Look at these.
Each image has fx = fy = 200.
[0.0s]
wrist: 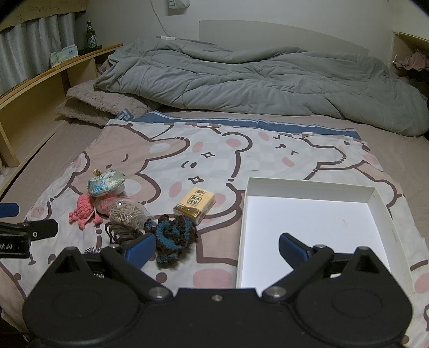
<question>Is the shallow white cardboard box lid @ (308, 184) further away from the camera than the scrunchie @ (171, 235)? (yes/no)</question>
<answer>Yes</answer>
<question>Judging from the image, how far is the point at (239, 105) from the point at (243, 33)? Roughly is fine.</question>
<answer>Roughly 0.63 m</answer>
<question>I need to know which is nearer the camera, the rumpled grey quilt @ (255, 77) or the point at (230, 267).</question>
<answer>The point at (230, 267)</answer>
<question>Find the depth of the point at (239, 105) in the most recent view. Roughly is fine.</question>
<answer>Roughly 0.76 m</answer>
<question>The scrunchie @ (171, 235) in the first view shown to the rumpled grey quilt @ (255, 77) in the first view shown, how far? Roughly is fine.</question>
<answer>Roughly 0.80 m</answer>
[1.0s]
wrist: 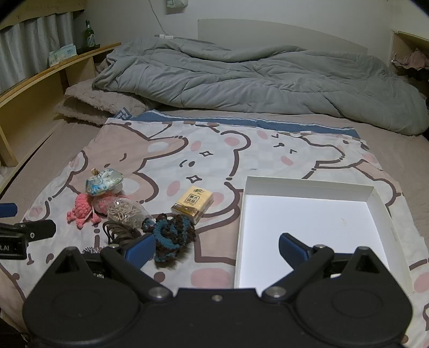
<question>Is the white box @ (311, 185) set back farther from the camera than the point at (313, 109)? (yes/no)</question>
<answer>No</answer>
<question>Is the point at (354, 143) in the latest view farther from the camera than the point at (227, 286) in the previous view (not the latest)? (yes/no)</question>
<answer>Yes</answer>
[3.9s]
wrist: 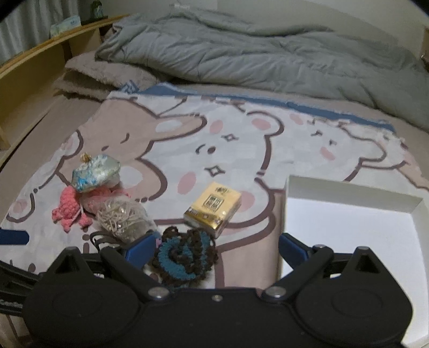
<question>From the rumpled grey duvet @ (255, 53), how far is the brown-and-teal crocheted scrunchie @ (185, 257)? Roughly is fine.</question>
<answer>Roughly 0.72 m</answer>
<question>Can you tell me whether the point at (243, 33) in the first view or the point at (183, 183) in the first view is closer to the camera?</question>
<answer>The point at (183, 183) in the first view</answer>
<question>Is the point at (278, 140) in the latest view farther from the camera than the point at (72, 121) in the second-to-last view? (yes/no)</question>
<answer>No</answer>
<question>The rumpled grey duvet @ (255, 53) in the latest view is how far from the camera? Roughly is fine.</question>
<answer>Roughly 0.61 m</answer>
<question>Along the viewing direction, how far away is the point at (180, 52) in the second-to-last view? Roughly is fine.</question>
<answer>Roughly 0.85 m</answer>
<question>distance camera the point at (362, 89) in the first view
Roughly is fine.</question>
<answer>Roughly 0.75 m</answer>
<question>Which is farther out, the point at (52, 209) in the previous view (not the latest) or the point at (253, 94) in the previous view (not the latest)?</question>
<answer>The point at (253, 94) in the previous view (not the latest)</answer>
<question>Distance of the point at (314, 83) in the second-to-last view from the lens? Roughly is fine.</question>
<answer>Roughly 0.72 m</answer>
